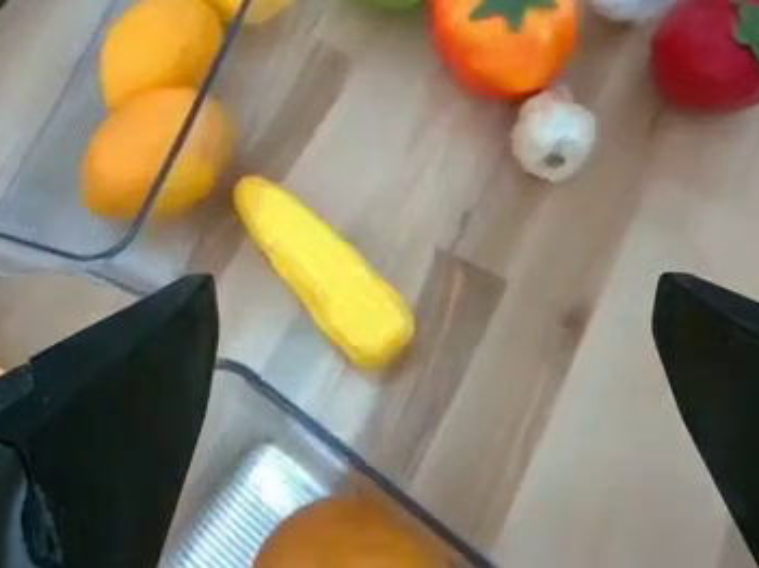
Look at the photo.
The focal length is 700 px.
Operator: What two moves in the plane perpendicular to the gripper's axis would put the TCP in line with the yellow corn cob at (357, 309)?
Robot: 1.7 centimetres left, 10.4 centimetres down
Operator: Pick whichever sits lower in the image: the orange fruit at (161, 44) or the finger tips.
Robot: the finger tips
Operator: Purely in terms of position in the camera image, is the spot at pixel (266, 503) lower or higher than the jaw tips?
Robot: lower
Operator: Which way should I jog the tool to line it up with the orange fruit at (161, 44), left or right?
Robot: left
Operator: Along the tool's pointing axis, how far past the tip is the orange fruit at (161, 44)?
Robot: 27.1 centimetres
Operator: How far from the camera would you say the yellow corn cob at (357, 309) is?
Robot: 31.8 centimetres
